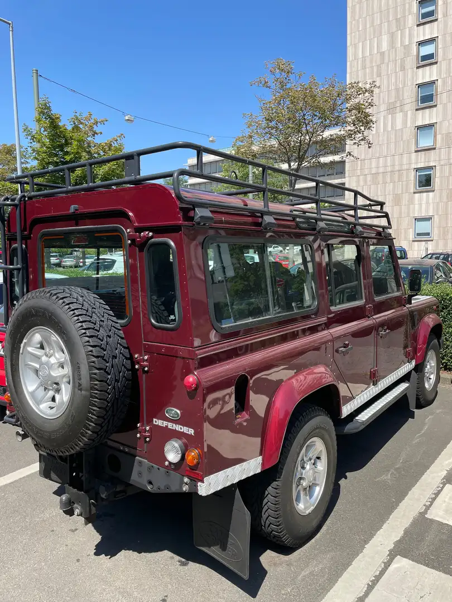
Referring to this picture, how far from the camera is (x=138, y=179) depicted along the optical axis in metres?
2.68

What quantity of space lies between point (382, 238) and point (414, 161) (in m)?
30.3

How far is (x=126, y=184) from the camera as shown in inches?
107

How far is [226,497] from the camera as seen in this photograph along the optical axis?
2.62 metres

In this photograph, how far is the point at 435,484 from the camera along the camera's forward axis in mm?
3973

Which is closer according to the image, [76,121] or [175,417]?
[175,417]

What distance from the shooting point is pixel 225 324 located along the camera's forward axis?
8.79 ft

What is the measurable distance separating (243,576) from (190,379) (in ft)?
3.82

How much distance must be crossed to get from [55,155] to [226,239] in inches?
430

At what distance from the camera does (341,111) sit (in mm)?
14492

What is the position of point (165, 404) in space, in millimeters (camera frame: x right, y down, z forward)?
(-337, 576, 2537)

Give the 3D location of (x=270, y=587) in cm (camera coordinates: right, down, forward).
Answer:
(27, 175, 278)

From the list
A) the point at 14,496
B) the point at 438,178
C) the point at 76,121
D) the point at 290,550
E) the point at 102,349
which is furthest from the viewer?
the point at 438,178

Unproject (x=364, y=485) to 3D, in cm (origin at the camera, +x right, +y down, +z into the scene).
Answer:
(120, 161, 396)

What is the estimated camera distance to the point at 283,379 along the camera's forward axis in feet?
9.77

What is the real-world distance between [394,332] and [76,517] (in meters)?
3.40

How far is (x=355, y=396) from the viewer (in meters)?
3.91

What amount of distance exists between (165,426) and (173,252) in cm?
97

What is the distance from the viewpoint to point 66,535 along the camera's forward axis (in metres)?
3.29

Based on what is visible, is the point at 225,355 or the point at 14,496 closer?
the point at 225,355

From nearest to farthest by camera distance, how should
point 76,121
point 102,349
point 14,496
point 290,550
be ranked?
1. point 102,349
2. point 290,550
3. point 14,496
4. point 76,121

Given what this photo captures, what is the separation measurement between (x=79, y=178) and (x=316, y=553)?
10.6 meters
